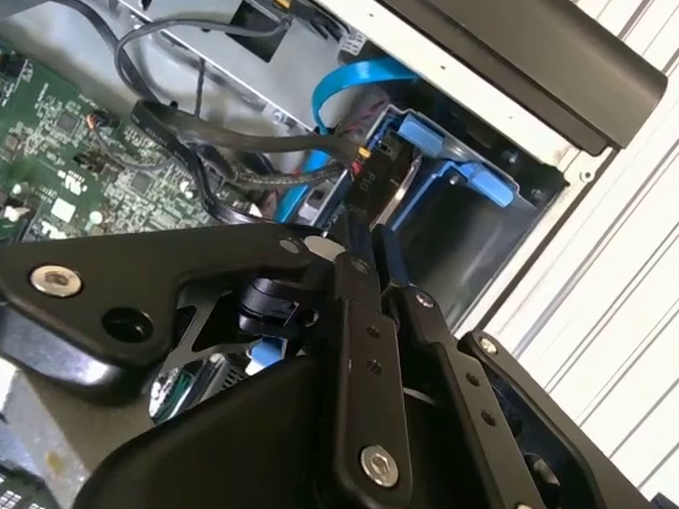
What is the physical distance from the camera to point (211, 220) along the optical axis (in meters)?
0.320

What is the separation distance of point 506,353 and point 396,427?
5.7cm

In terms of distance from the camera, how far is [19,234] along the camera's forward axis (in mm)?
318

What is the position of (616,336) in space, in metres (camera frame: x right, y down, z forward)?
(0.204, 0.060, 0.338)

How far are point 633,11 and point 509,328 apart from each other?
0.731 ft

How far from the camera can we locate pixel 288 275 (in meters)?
0.110

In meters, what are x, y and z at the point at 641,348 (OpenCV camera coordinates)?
(0.223, 0.069, 0.339)

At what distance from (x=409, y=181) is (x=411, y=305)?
0.248 feet

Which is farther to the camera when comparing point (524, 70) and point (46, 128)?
point (46, 128)

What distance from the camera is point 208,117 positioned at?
310 millimetres

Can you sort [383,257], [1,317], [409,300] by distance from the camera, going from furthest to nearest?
1. [383,257]
2. [409,300]
3. [1,317]

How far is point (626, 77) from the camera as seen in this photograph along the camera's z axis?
0.155m

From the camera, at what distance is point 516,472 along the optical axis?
0.075 meters

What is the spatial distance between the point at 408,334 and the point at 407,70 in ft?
0.310

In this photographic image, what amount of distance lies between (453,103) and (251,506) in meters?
0.151

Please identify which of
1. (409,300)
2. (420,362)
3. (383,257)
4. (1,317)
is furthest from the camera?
(383,257)

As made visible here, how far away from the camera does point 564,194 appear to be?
161 mm

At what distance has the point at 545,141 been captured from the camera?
0.158 meters

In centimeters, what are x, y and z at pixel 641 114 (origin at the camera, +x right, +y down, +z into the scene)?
(10.1, -4.7, 15.4)

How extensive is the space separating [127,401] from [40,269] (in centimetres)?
2.5

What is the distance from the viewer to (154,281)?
0.272ft

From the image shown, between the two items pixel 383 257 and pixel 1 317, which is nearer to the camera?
pixel 1 317
